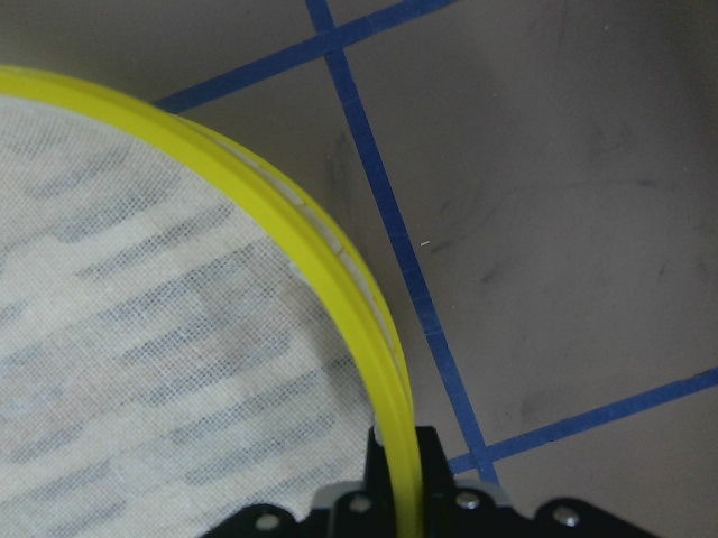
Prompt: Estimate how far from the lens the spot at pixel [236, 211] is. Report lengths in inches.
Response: around 5.8 in

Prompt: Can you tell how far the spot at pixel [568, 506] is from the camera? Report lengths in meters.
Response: around 0.106 m

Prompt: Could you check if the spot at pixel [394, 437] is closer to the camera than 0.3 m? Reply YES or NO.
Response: YES

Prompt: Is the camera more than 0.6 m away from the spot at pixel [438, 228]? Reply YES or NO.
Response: NO

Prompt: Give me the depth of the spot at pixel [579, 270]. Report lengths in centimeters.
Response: around 27.5 cm

